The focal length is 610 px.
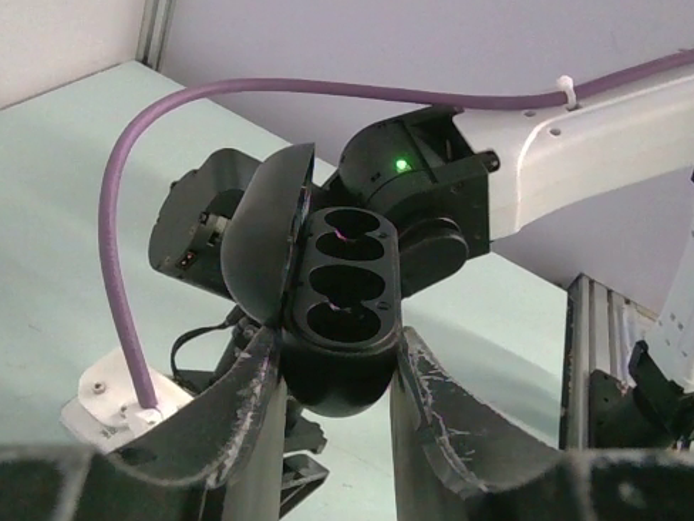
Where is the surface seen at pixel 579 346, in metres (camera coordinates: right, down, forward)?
(0.290, 0.107, 0.759)

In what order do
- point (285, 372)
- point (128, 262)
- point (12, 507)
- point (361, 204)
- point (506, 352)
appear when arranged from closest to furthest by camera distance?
point (12, 507) < point (285, 372) < point (361, 204) < point (128, 262) < point (506, 352)

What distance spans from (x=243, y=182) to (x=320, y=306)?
0.171 meters

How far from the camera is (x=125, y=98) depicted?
0.809 m

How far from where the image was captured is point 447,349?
0.666 meters

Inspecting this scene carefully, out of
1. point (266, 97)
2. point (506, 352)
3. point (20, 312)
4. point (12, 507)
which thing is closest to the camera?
point (12, 507)

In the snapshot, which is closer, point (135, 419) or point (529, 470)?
point (529, 470)

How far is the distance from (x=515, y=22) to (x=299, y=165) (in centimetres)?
70.6

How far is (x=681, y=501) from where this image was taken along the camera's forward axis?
32 millimetres

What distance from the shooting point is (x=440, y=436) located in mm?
82

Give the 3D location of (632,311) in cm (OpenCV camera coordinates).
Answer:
(41.0, 7.3, 87.3)

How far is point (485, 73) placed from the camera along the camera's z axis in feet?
2.659

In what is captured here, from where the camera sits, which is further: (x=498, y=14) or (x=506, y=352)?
(x=498, y=14)

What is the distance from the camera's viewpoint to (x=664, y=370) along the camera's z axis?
545 mm

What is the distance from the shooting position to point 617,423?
618 mm

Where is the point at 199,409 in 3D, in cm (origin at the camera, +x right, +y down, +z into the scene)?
(-2.2, 2.3, 9.3)

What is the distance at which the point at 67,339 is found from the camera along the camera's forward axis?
496 mm

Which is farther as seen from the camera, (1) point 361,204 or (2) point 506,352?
(2) point 506,352

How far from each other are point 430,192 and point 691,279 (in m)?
0.296

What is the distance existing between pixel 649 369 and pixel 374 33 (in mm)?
545

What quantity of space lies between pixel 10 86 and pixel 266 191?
0.676 m

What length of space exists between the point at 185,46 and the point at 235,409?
3.056 ft

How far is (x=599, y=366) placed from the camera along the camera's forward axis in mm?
741
